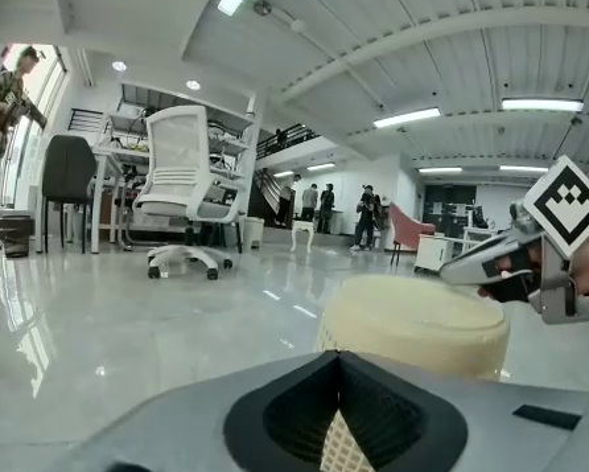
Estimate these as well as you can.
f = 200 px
**Question:** Determine the distance from the white office chair at [185, 189] to the point at [238, 114]. I need it in feet.
**Answer:** 7.5 ft

**Question:** How much distance separates the camera from the white office chair at [185, 189] (feet)?
**Answer:** 3.2 ft

**Question:** Which has the larger distance to the camera, the point at [493, 253] or the point at [244, 312]?
**Answer:** the point at [244, 312]

**Question:** So is the point at [238, 114] further from the camera than 20 ft, would you say? Return a boolean.
**Answer:** false

**Question:** From where this photo was taken, how far away is the point at [325, 86] (feet)?
**Answer:** 10.1 ft

**Question:** camera to the point at [424, 270] distance pls
I need it in feet.
**Answer:** 6.3 ft

